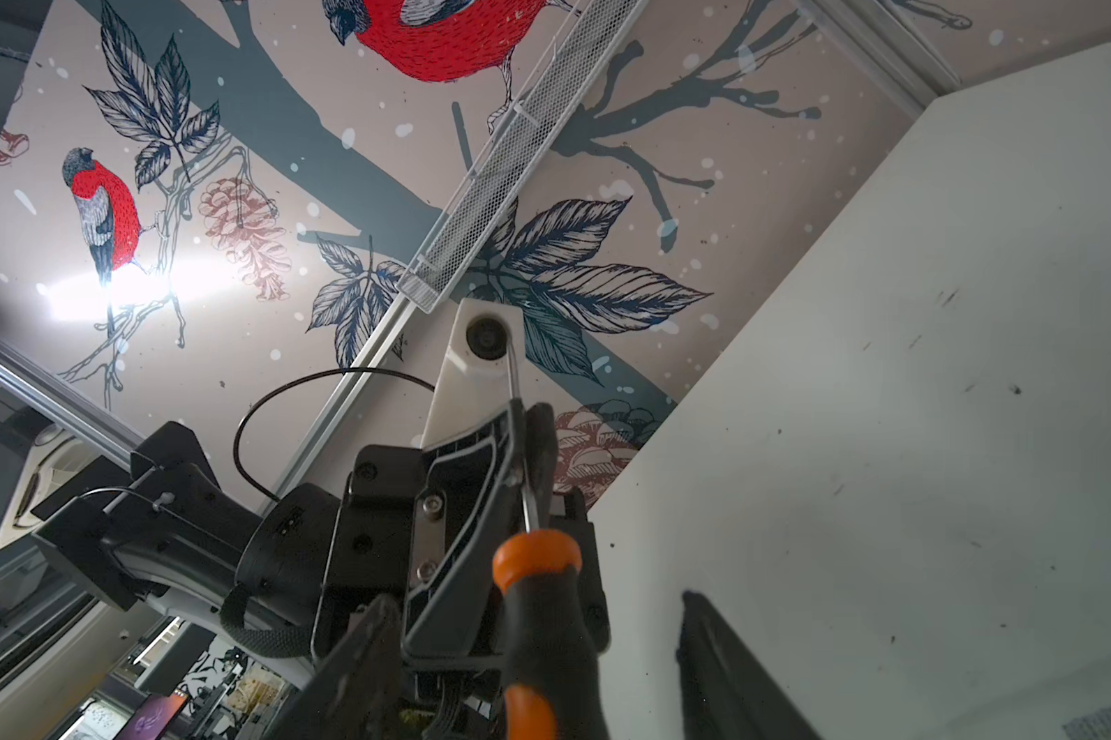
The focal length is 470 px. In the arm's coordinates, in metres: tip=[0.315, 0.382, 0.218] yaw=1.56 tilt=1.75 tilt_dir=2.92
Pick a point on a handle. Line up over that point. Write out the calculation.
Handle: at (545, 695)
Going straight down, the gripper lands at: (535, 615)
Error right in the picture ≈ 0.003 m
Error up in the picture ≈ -0.021 m
Picture right, in the arm's axes = (cos(yaw), sin(yaw)) = (cos(1.56), sin(1.56)) = (0.011, 1.000)
Picture up, in the arm's axes = (-sin(yaw), cos(yaw)) = (-1.000, 0.011)
Move = error right × picture right + error up × picture up = 0.003 × (0.011, 1.000) + (-0.021) × (-1.000, 0.011) = (0.021, 0.003) m
New position = tip + move = (0.315, 0.382) + (0.021, 0.003) = (0.336, 0.385) m
Length of the move = √(0.021² + 0.003²) = 0.021 m
Already lined up (within 0.02 m)? 0.021 ≥ 0.02, so no
